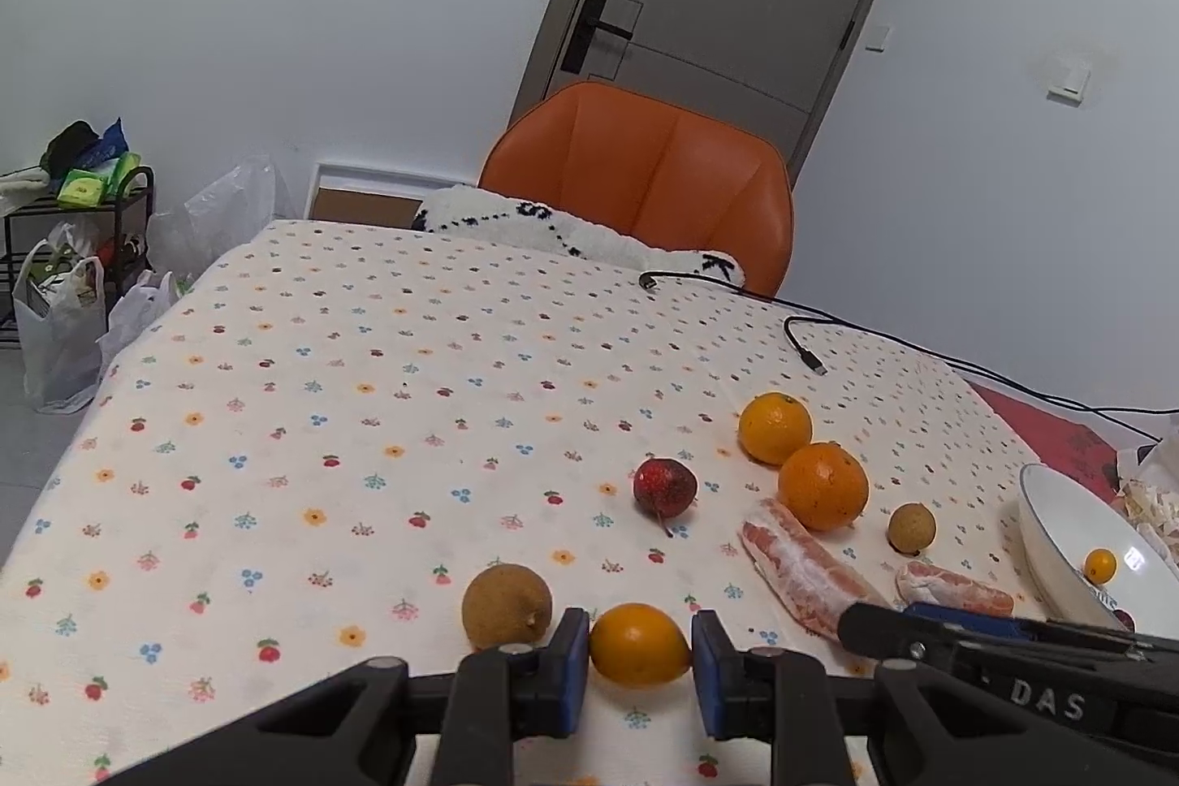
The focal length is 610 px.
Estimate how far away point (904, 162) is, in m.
1.299
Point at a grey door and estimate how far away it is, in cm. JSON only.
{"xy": [691, 29], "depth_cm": 132.9}
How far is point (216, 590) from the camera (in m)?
0.148
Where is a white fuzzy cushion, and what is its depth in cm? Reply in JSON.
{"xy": [520, 220], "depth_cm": 76.5}
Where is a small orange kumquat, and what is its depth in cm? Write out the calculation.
Location: (640, 644)
Opposite edges: (640, 603), (640, 688)
Apparent span = 688 − 603 = 85 px
True span ≈ 2.2 cm
Distance = focal length × true span / apparent span = 610 × 2.2 / 85 = 15.8 cm
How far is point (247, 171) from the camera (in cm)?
107.7
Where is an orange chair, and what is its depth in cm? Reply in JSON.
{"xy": [650, 175], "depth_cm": 87.7}
